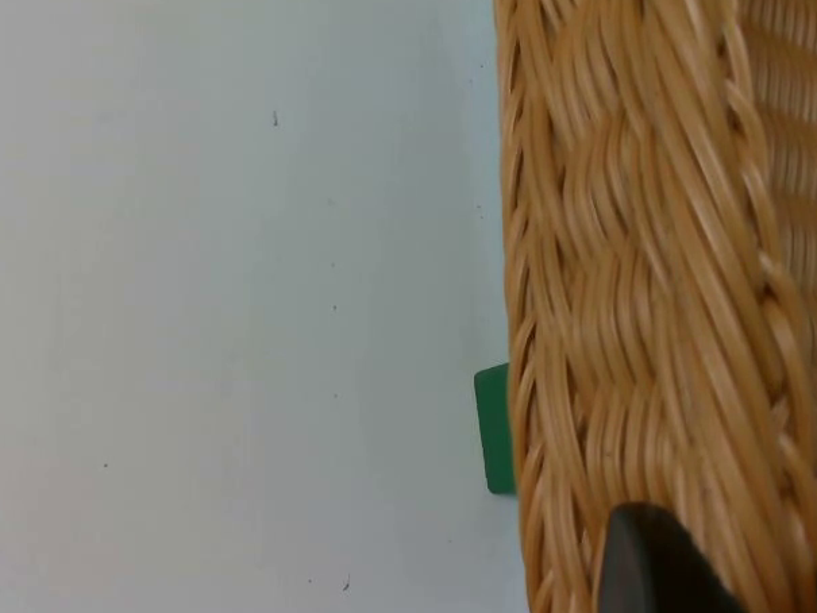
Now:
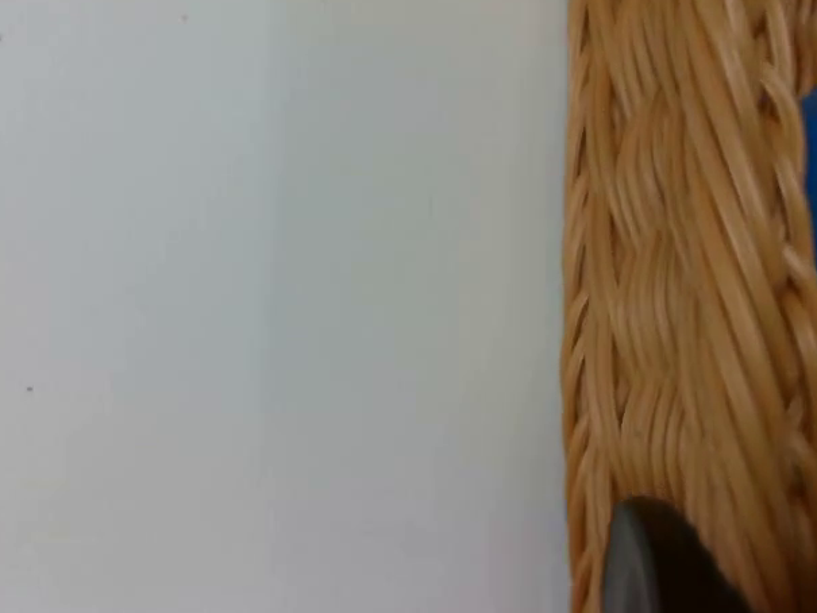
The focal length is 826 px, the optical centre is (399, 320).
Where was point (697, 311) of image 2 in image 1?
moved
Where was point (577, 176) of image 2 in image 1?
moved
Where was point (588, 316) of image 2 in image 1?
moved
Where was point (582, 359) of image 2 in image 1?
moved
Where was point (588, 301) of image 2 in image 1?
moved
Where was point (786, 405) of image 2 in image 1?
moved
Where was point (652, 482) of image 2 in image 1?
moved
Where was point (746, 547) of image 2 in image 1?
on the gripper
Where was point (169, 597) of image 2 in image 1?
out of view
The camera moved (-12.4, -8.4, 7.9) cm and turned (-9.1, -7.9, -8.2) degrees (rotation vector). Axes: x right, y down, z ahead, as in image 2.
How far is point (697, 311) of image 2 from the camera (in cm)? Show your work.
Match in image 1: it moved, so can't triangulate
Depth ≈ 11.3 cm
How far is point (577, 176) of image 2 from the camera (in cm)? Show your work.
Match in image 1: it moved, so can't triangulate
Depth ≈ 14.6 cm
